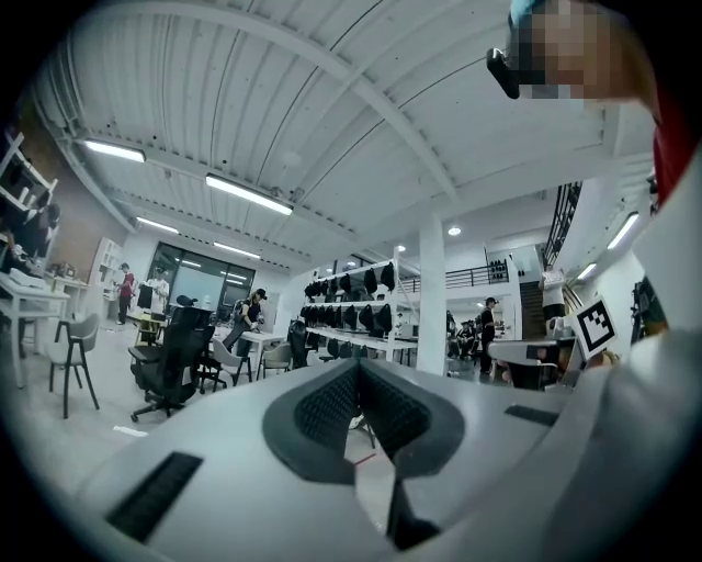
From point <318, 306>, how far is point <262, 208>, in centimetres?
198.8

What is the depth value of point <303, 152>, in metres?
1.544

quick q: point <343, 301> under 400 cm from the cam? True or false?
True.

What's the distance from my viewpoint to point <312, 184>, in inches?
80.2

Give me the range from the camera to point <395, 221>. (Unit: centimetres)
246.9

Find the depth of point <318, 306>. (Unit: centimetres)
254.2

